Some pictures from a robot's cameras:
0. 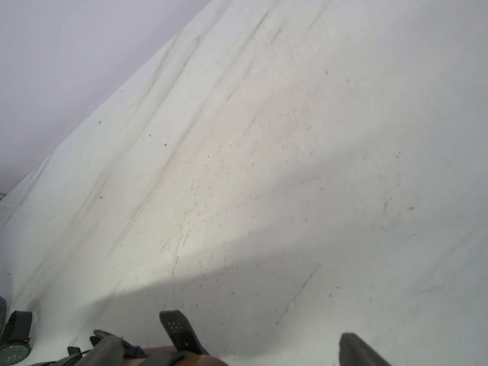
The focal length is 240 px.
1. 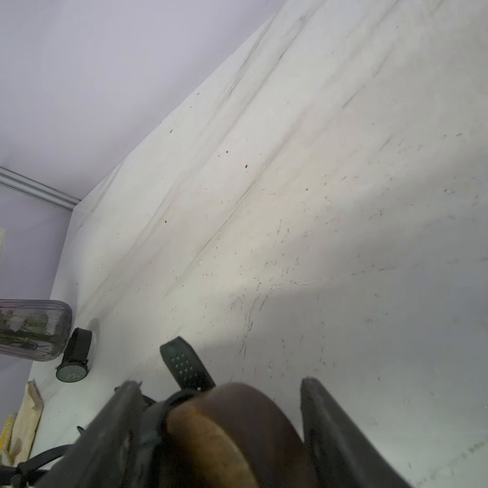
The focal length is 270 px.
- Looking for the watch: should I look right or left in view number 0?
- left
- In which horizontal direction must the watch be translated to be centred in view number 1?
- right
